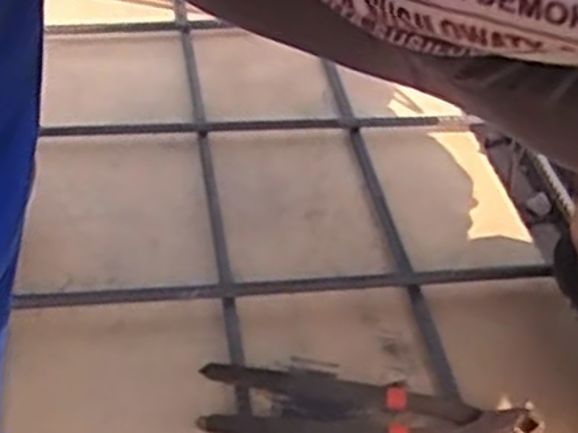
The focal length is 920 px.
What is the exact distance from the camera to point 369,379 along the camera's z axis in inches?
25.70

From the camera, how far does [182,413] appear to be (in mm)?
613

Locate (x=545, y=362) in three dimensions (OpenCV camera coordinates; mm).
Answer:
(196, 112, 702)

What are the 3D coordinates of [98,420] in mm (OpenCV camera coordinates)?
(-125, 134, 606)

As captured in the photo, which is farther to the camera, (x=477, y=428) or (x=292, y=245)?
(x=292, y=245)

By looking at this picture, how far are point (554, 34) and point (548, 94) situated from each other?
18.1cm

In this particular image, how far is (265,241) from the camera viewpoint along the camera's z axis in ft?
2.41

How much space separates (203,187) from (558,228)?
34.9cm

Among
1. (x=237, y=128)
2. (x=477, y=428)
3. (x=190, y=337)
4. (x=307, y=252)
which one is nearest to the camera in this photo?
(x=477, y=428)

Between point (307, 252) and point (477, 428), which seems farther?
point (307, 252)

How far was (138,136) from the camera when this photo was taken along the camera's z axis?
0.81 meters

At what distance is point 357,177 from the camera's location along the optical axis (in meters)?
0.82

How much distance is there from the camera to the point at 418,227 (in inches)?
30.02

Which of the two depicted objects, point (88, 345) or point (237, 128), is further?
point (237, 128)

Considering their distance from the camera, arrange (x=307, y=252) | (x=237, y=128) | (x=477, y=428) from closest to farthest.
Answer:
(x=477, y=428), (x=307, y=252), (x=237, y=128)

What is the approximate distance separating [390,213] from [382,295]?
94 mm

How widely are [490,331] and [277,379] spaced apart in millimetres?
187

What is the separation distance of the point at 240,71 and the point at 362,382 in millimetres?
394

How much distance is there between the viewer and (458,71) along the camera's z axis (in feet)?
1.62

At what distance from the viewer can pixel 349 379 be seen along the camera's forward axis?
0.65 metres

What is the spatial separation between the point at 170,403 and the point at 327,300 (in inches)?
5.80

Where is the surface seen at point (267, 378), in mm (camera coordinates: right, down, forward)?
(-14, 110, 628)

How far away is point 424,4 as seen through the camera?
0.904 ft
